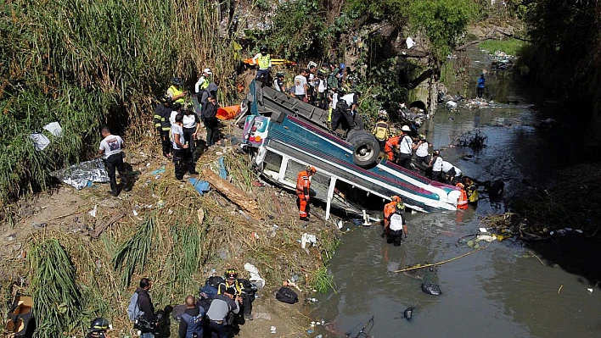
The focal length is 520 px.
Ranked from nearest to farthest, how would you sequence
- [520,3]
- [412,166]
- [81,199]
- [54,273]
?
[54,273] < [81,199] < [412,166] < [520,3]

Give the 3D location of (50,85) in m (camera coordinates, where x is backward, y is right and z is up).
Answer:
(-10.70, -5.11, 1.72)

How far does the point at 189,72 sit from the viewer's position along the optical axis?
1402 centimetres

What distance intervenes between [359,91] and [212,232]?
32.5ft

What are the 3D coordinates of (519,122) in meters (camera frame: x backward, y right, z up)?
(-22.94, 9.57, 2.05)

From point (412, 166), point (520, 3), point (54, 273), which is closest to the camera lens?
point (54, 273)

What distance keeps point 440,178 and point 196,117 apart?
6514mm

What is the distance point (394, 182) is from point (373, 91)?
7292 millimetres

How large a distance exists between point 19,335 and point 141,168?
14.7 ft

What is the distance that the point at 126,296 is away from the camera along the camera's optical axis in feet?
28.6

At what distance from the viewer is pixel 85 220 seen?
934 cm

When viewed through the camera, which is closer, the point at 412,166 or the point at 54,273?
the point at 54,273

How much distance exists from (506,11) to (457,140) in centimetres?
1747

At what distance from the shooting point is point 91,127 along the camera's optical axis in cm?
1084

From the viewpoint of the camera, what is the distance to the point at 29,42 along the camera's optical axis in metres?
10.6

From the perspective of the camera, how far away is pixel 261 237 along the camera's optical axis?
10.3 meters

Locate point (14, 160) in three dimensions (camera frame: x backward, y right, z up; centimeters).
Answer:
(-938, -513, 15)

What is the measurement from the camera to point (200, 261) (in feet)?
31.2

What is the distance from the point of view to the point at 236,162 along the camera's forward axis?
1155cm

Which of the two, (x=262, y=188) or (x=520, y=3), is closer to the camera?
(x=262, y=188)

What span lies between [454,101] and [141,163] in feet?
61.1

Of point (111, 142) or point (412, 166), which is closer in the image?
point (111, 142)

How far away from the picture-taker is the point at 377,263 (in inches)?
423
